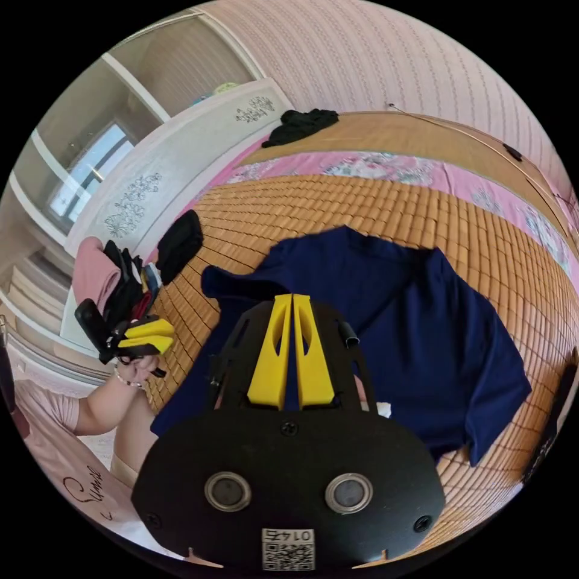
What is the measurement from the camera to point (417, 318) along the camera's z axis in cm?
17.9

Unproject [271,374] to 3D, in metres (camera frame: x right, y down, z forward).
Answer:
(-0.008, 0.032, 0.066)

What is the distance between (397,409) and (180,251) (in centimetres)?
62.0

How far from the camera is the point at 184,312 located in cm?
38.0

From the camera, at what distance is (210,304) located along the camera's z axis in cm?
35.0

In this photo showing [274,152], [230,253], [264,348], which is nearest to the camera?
[264,348]

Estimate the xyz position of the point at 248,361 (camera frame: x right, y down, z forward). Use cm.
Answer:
(-1.9, 2.9, 7.1)

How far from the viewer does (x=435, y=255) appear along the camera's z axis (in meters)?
0.187

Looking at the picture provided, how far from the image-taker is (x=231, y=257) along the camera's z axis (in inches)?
15.31

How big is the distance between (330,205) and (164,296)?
55.6 cm

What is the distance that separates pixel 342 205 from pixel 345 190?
6.3 centimetres

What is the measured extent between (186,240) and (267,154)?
25.98 inches

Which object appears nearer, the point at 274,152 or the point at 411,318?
the point at 411,318

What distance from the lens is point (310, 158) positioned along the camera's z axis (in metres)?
0.496

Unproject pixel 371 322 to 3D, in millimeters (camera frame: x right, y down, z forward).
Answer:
(106, 33, 207)

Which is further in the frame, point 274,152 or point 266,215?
point 274,152

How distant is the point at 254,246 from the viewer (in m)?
0.372

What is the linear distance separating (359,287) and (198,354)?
0.322 m

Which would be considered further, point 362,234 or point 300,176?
point 300,176

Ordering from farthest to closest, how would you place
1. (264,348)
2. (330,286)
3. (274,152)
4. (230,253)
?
(274,152)
(230,253)
(330,286)
(264,348)

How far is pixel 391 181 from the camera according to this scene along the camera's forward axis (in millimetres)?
307

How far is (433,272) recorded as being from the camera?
0.183m

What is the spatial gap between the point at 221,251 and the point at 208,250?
68 millimetres
